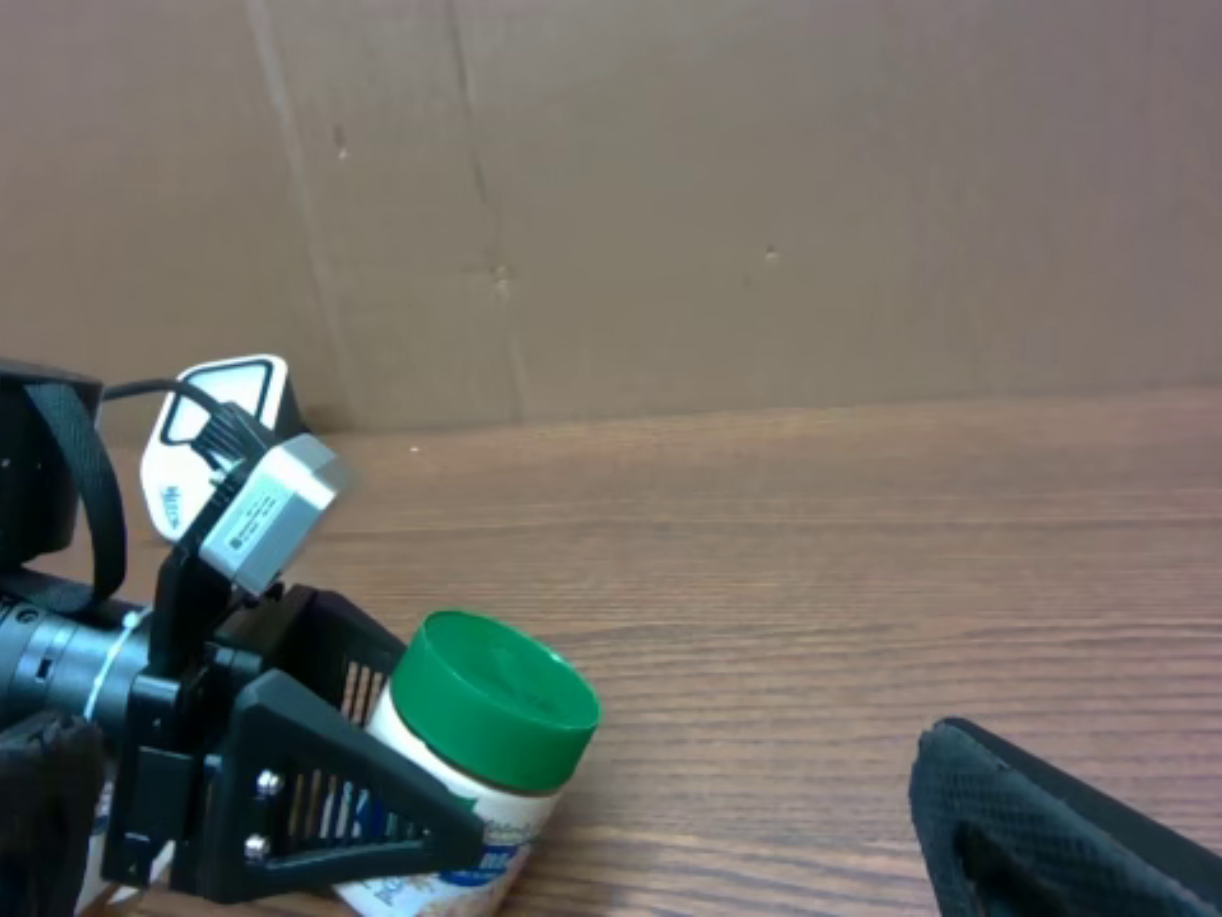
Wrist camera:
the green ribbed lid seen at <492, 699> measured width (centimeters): 6.1
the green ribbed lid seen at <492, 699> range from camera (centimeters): 23.8
